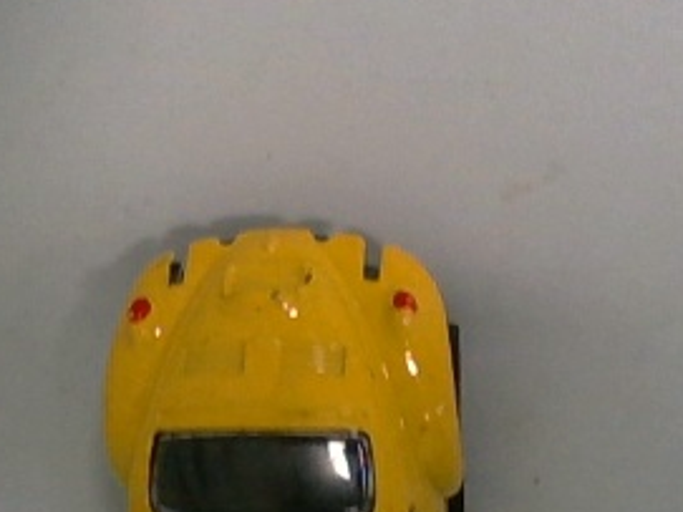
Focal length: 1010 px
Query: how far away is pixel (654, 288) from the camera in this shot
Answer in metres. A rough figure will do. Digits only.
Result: 0.14
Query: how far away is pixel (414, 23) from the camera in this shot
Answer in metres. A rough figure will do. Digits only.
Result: 0.13
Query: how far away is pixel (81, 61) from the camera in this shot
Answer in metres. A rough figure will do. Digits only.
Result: 0.13
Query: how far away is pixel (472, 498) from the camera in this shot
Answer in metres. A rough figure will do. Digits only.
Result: 0.15
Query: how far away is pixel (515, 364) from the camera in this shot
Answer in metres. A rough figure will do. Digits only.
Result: 0.14
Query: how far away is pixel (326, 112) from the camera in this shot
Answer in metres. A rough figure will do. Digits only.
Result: 0.13
